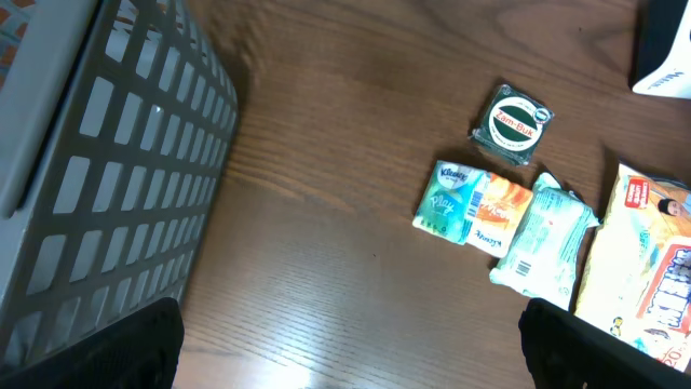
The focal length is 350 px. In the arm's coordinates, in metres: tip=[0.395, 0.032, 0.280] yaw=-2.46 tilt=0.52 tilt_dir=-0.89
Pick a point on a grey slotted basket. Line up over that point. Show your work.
Grey slotted basket: at (102, 230)
Where the gripper would land: (347, 243)
Offset right in the picture ~ -0.132 m
Offset up in the picture ~ 0.020 m
Picture right, in the arm's axes = (cos(yaw), sin(yaw)) = (cos(-2.46), sin(-2.46)) = (-0.777, -0.630)
Picture up, in the arm's axes = (-sin(yaw), cos(yaw)) = (0.630, -0.777)
Move = offset right * picture right + offset up * picture up = -0.132 * (-0.777, -0.630) + 0.020 * (0.630, -0.777) = (0.115, 0.068) m
New position = tip + move = (0.395, 0.032) + (0.115, 0.068) = (0.510, 0.100) m
Length of the move = sqrt(0.115**2 + 0.068**2) = 0.134 m
Already lined up (within 0.02 m)? 0.134 >= 0.02, so no
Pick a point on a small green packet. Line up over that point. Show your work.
Small green packet: at (516, 118)
Where the gripper would land: (347, 243)
Offset right in the picture ~ 0.173 m
Offset up in the picture ~ 0.130 m
Picture right, in the arm's axes = (cos(yaw), sin(yaw)) = (cos(-2.46), sin(-2.46)) = (-0.777, -0.630)
Picture up, in the arm's axes = (-sin(yaw), cos(yaw)) = (0.630, -0.777)
Move = offset right * picture right + offset up * picture up = 0.173 * (-0.777, -0.630) + 0.130 * (0.630, -0.777) = (-0.053, -0.210) m
New position = tip + move = (0.395, 0.032) + (-0.053, -0.210) = (0.342, -0.178) m
Length of the move = sqrt((-0.053)**2 + (-0.210)**2) = 0.217 m
Already lined up (within 0.02 m)? 0.217 >= 0.02, so no
